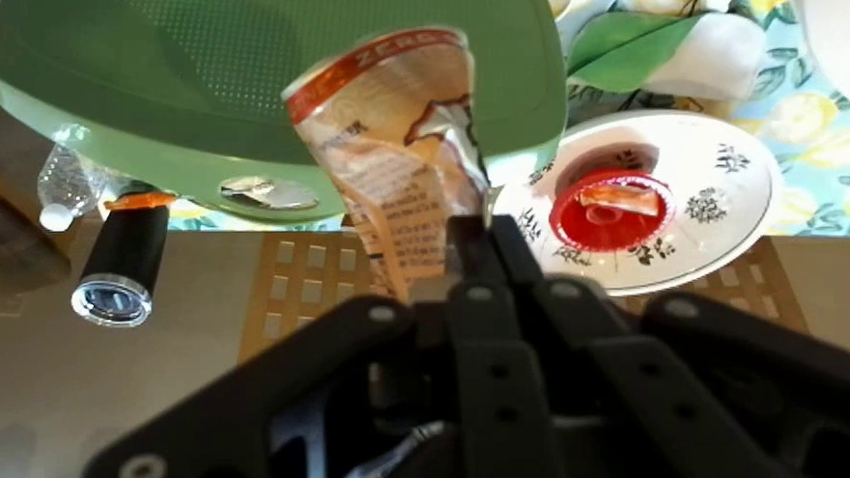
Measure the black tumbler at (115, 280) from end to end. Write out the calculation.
True size ≈ 14.9 cm
Edges: (107, 325), (130, 209)
Size in the image = √((130 - 107)² + (325 - 209)²) = 118 px
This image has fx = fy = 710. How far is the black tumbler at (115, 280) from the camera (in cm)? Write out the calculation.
Depth = focal length · true size / size in the image = 710 · 14.9 / 118 = 89.7 cm
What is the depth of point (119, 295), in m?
0.854
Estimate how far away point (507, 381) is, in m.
0.095
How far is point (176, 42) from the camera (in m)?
0.305
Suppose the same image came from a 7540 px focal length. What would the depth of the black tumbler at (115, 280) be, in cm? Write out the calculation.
Depth = focal length · true size / size in the image = 7540 · 14.9 / 118 = 952.1 cm
